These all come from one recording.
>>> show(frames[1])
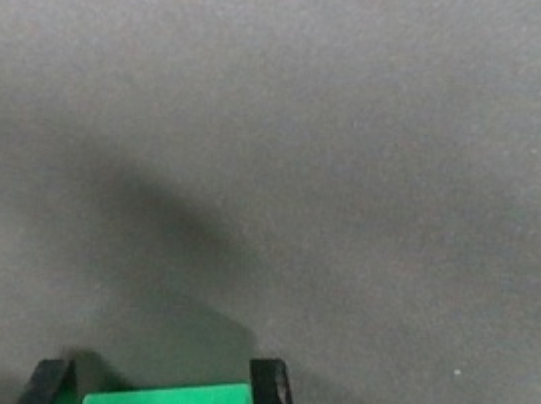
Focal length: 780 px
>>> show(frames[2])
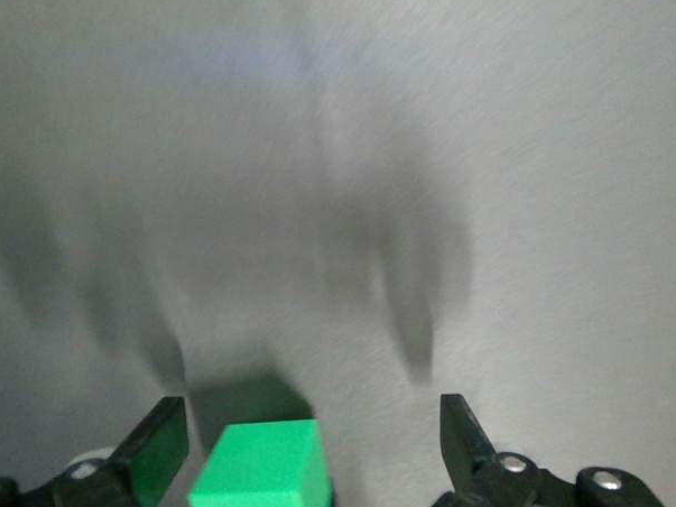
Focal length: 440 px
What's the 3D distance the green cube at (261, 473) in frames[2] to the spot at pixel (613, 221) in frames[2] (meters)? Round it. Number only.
0.14

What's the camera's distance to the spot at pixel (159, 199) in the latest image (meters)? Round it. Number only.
0.14

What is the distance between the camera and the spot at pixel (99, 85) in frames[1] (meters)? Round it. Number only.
0.14

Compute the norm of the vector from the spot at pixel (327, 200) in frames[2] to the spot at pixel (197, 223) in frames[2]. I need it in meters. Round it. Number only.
0.04

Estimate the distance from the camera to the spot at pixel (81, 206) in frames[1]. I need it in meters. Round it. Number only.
0.15

